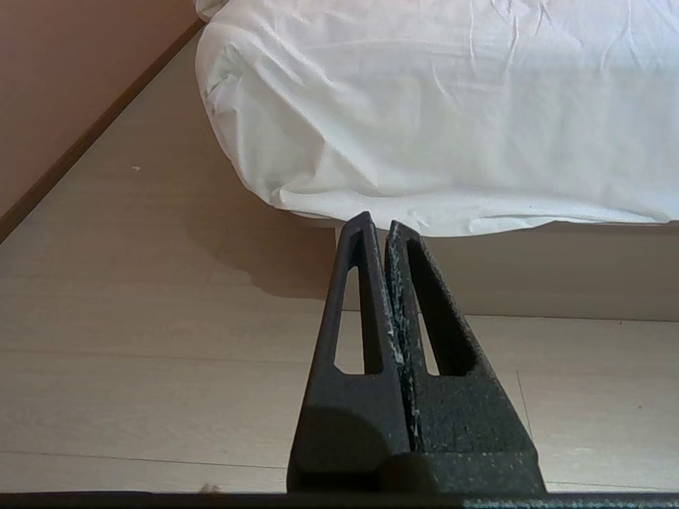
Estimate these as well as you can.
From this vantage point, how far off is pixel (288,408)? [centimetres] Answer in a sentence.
The camera sees pixel (288,408) at a depth of 80.0 centimetres.
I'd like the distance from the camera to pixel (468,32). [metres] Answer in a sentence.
The distance from the camera to pixel (468,32) is 0.555 metres.
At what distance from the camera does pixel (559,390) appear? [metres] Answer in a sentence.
Pixel (559,390) appears at a camera distance of 0.805 metres.
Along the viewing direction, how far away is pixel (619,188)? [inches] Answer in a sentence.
The distance between the lens and pixel (619,188) is 24.7 inches.
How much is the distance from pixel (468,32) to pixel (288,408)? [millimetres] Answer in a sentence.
The actual distance between pixel (468,32) and pixel (288,408) is close to 643 millimetres.
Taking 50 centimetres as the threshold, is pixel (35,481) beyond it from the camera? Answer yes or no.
Yes.
